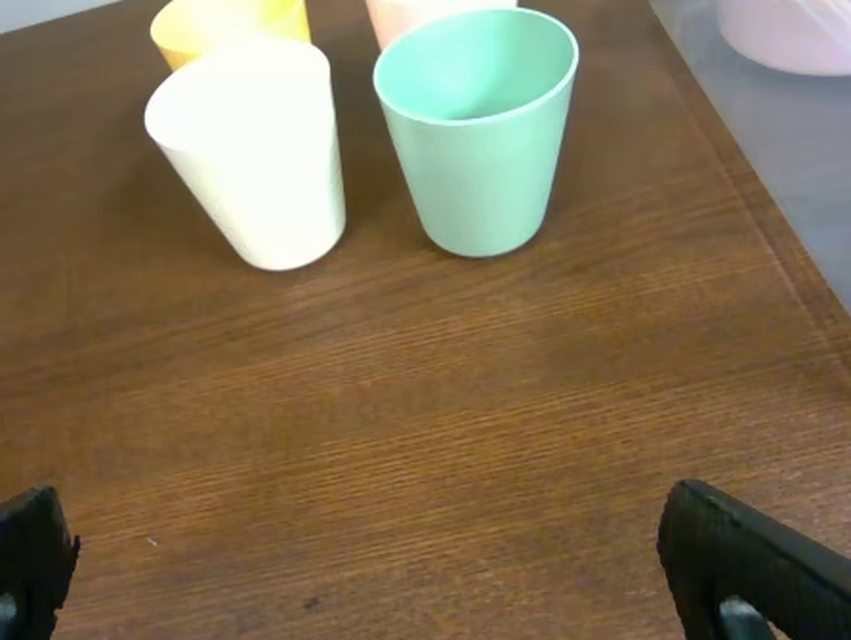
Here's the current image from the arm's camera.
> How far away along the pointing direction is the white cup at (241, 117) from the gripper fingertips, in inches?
8.6 inches.
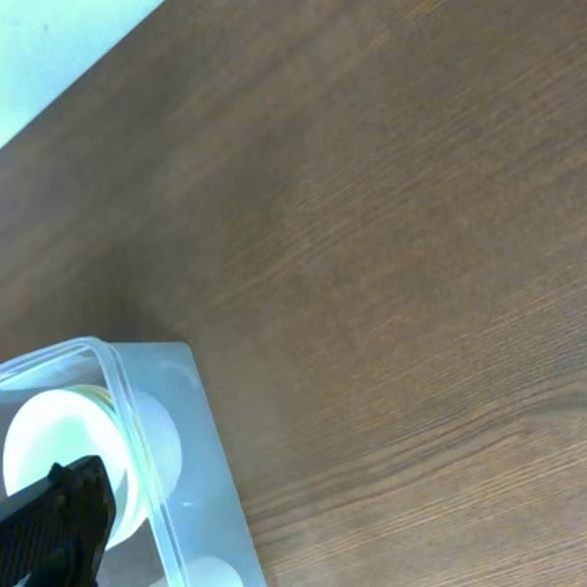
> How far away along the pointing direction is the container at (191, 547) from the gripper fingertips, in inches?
6.4 inches.
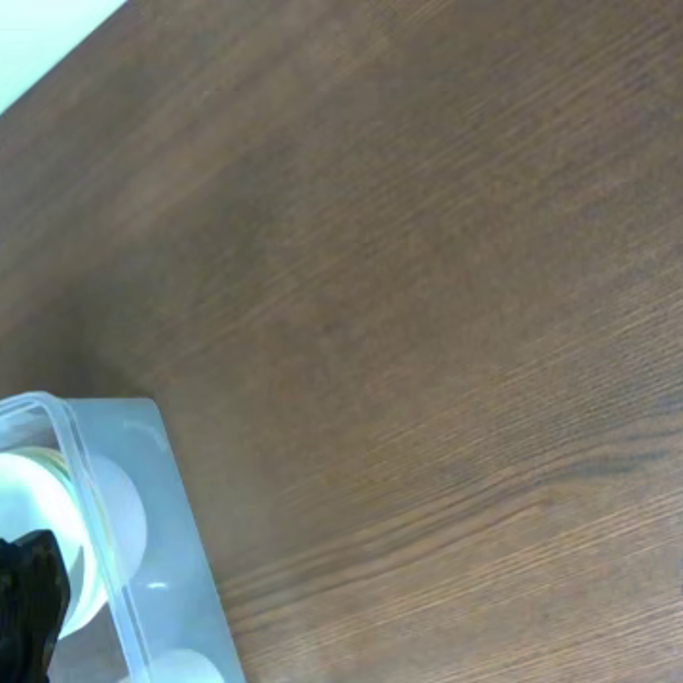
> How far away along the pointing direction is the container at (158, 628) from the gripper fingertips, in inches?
6.6 inches.
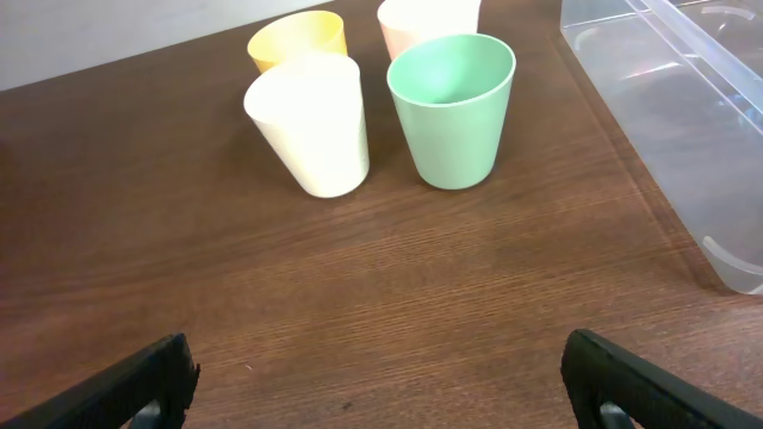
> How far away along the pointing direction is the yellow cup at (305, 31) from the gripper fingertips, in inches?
11.5 inches.
